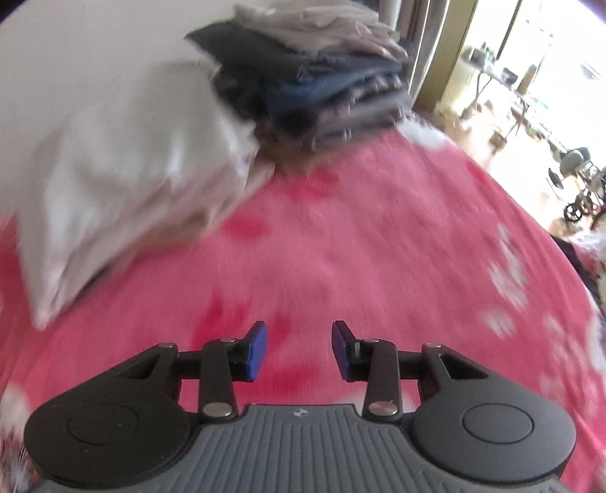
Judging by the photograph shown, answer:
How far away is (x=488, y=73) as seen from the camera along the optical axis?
3.764ft

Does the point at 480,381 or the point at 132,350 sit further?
the point at 132,350

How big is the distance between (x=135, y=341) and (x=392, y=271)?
11.31 inches

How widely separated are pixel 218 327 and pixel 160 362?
187 millimetres

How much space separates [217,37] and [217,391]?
1.451 ft

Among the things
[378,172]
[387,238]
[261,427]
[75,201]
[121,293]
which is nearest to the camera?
[261,427]

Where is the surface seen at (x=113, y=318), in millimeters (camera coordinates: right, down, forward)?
(-196, 62, 240)

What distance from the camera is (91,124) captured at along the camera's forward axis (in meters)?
0.232

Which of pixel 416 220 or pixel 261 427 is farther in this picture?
pixel 416 220

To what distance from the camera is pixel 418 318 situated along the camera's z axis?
0.284m

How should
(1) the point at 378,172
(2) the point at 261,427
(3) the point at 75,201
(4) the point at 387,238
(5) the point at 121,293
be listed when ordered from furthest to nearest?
(1) the point at 378,172, (4) the point at 387,238, (5) the point at 121,293, (3) the point at 75,201, (2) the point at 261,427

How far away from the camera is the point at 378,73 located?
0.315 meters

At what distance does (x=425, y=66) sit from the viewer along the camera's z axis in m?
1.105

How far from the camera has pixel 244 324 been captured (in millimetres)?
261

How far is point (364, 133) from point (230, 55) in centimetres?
22.7

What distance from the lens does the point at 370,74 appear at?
0.308 meters

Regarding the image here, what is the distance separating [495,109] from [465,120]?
0.729 meters

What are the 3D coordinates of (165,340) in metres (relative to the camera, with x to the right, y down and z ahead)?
(-0.131, 0.078, 0.240)

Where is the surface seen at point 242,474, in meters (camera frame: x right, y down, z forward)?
(-0.010, 0.038, 0.038)

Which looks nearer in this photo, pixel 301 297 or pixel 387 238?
pixel 301 297

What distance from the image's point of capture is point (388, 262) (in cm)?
31.7

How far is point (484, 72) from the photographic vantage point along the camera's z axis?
115.4 cm

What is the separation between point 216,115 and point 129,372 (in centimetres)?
26.1
